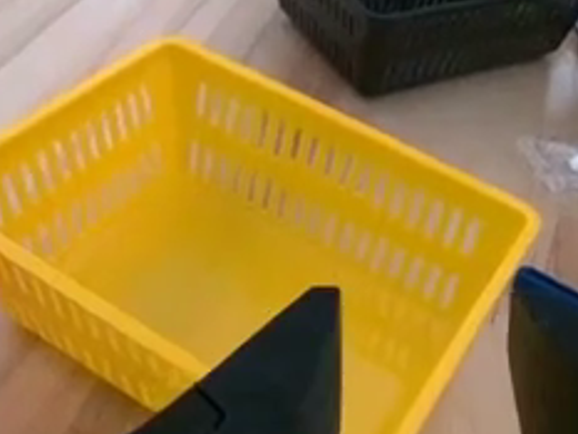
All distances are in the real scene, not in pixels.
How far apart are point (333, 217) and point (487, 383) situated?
0.082m

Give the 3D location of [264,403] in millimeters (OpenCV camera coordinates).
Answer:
(-2, 17, 74)

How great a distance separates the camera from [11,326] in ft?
0.886

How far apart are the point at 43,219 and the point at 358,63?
157 millimetres

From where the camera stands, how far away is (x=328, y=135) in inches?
11.35

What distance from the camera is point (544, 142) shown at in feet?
1.221

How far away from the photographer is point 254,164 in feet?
1.031

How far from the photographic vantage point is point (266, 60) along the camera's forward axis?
0.395 m

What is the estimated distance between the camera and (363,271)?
11.77 inches

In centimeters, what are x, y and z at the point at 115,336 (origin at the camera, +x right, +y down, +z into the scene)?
(-4.5, 3.1, 21.7)

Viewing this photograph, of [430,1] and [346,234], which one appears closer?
[346,234]

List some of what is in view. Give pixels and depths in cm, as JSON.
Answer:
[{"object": "yellow bin", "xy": [229, 236], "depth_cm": 30.5}]

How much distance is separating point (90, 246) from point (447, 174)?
0.420ft

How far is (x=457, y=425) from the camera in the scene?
25.9 centimetres

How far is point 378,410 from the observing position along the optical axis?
25.8 centimetres

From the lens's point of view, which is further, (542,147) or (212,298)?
(542,147)

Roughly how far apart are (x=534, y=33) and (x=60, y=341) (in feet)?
0.905

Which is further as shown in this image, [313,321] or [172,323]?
[172,323]
